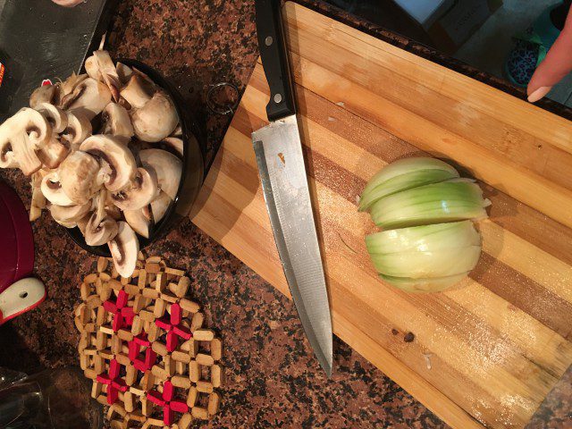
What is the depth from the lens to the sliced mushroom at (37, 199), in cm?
39.9
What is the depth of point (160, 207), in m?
0.38
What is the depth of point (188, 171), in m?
0.39
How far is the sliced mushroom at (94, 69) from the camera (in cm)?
37.6
